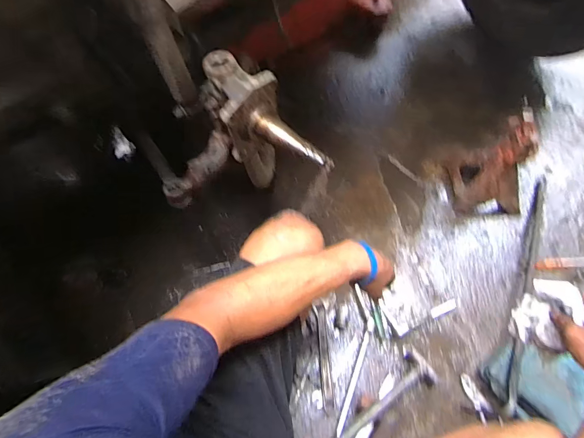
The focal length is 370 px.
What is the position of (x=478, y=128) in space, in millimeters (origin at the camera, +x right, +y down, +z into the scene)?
(593, -287, 1166)

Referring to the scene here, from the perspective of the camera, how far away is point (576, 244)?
1.00 m

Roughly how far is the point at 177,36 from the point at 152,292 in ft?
1.97

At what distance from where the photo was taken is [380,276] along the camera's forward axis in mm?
559

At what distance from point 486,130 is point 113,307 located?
1190mm

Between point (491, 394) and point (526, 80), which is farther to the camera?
point (526, 80)

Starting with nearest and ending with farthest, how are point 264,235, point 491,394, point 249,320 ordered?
point 249,320 → point 264,235 → point 491,394

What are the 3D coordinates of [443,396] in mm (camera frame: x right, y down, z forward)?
(345, 404, 833)

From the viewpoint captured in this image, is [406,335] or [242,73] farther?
[406,335]

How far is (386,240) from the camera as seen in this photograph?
3.301ft

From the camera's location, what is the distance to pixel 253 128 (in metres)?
0.61

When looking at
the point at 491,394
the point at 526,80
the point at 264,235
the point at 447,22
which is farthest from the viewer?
the point at 447,22

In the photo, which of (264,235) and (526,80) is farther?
(526,80)

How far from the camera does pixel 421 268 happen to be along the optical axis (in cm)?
97.2

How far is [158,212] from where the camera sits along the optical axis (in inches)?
37.85

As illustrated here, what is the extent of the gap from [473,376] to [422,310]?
0.591 feet

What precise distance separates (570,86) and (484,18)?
37.3cm

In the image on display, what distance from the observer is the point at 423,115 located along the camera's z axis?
1.20m

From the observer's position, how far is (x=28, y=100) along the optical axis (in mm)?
644

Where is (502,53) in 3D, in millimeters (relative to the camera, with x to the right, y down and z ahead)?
(739, -580, 1286)

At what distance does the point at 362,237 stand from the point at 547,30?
882 millimetres

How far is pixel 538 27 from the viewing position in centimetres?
115.2

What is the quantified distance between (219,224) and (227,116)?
0.49m
